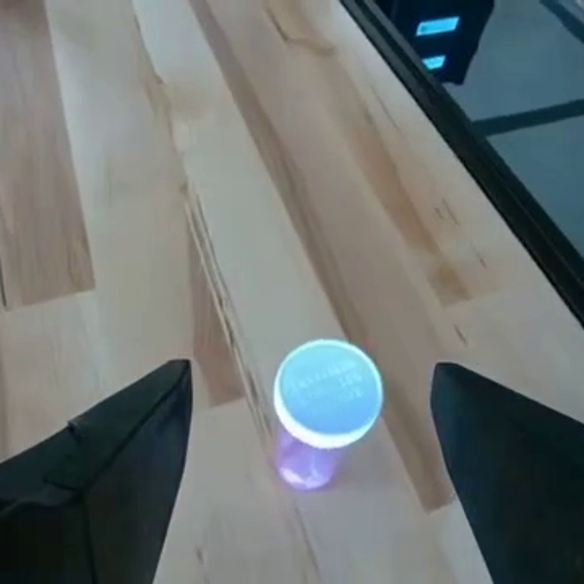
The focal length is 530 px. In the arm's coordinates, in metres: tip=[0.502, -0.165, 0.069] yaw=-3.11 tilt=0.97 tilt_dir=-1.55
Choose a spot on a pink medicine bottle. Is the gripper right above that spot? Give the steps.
Pink medicine bottle: pixel (326, 406)
Where the gripper would land: (316, 424)
Gap right in the image ~ 0.003 m
Gap up in the image ~ 0.004 m
Image right, in the arm's axes = (cos(yaw), sin(yaw)) = (cos(-3.11), sin(-3.11)) = (-1.000, -0.032)
Image up, in the arm's axes = (-sin(yaw), cos(yaw)) = (0.032, -1.000)
Move = gap right * image right + gap up * image up = 0.003 * (-1.000, -0.032) + 0.004 * (0.032, -1.000) = (-0.003, -0.004) m
Goal = tip + move = (0.502, -0.165) + (-0.003, -0.004) = (0.499, -0.169) m
Length of the move = sqrt((-0.003)**2 + (-0.004)**2) = 0.005 m
Lined up (within 0.02 m)? 0.005 < 0.02, so yes
